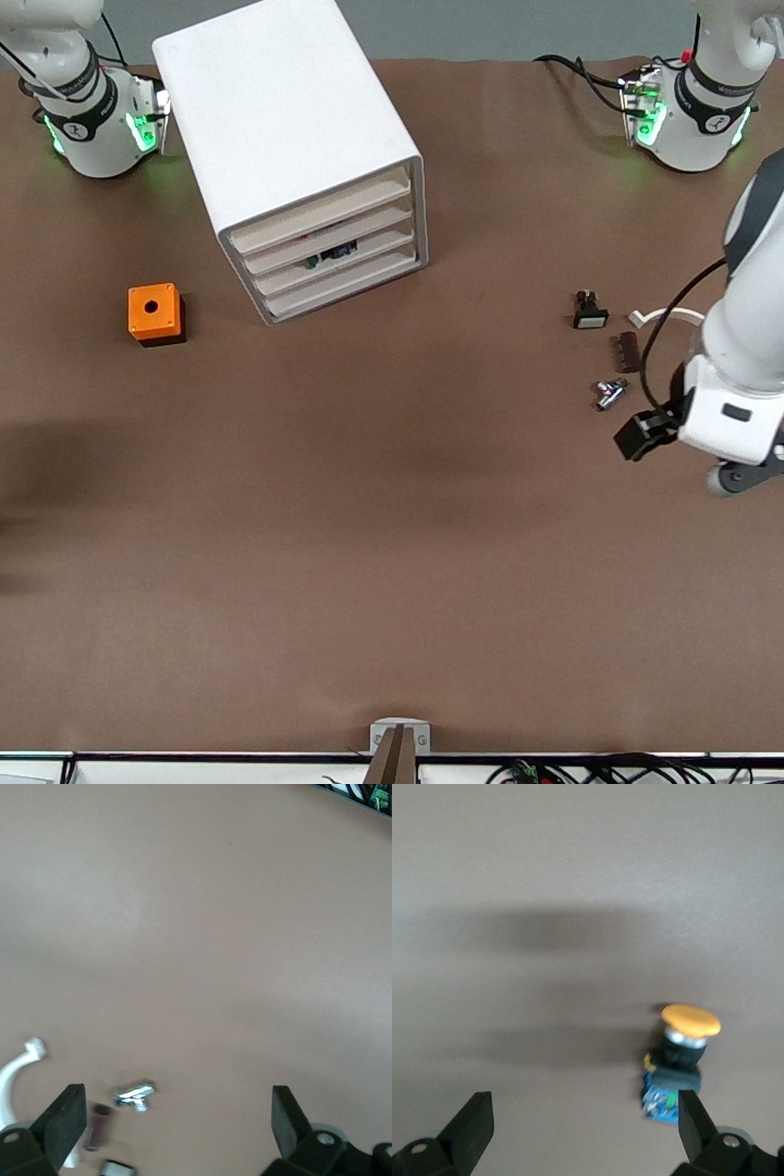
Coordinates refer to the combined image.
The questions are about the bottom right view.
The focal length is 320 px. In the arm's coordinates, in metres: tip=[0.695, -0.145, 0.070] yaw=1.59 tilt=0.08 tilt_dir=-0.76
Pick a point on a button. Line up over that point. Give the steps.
Button: at (679, 1061)
Spot straight below the gripper: (595, 1044)
Gap right in the image: about 0.058 m
Gap up in the image: about -0.002 m
Image right, in the arm's axes = (cos(yaw), sin(yaw)) = (cos(1.59), sin(1.59)) = (-0.019, 1.000)
Image up, in the arm's axes = (-sin(yaw), cos(yaw)) = (-1.000, -0.019)
Move = gap right * image right + gap up * image up = 0.058 * (-0.019, 1.000) + (-0.002) * (-1.000, -0.019) = (0.001, 0.058) m
Goal = tip + move = (0.695, -0.145) + (0.001, 0.058) = (0.696, -0.087) m
Length of the move = sqrt(0.001^2 + 0.058^2) = 0.058 m
Already lined up (within 0.02 m)? 0.058 >= 0.02, so no
